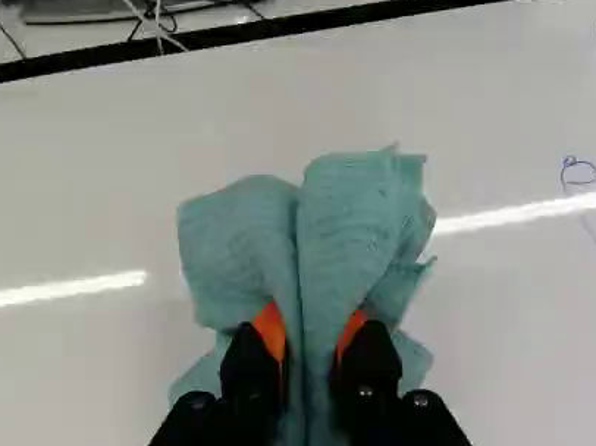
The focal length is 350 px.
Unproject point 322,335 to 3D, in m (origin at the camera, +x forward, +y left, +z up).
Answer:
(0.121, -0.009, -0.040)

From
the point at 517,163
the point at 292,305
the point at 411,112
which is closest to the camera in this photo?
the point at 292,305

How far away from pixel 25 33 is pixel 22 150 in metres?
0.185

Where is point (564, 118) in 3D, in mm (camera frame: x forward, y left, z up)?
(372, -285, 112)

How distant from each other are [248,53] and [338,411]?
42.1 centimetres

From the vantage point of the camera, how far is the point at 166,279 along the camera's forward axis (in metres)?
0.305

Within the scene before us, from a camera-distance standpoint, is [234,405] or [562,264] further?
[562,264]

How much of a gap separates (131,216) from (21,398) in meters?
0.167

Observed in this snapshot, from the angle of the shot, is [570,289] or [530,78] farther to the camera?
[530,78]

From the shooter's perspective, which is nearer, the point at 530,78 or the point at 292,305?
the point at 292,305

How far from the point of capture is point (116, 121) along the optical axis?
0.390 metres

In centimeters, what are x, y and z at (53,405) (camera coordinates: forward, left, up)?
(25.8, 18.5, -13.8)

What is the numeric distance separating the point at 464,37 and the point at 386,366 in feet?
1.484

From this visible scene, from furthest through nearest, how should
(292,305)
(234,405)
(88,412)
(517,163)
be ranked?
(517,163) → (88,412) → (292,305) → (234,405)

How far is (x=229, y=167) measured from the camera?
14.10 inches

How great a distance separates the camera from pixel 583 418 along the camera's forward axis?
0.797 feet

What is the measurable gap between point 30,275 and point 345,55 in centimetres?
39.6

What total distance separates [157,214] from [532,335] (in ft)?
1.125

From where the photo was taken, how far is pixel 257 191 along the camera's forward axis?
0.150m

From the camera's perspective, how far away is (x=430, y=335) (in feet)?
0.906

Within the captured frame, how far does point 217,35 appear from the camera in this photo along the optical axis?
0.455 m

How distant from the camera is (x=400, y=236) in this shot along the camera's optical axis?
0.145m

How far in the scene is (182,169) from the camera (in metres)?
0.359
